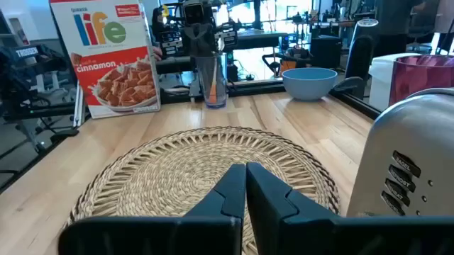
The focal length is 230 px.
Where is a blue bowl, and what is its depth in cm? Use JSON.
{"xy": [309, 81], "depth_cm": 60.7}
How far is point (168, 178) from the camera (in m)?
0.36
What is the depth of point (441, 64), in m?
0.32
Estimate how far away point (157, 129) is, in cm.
54.5
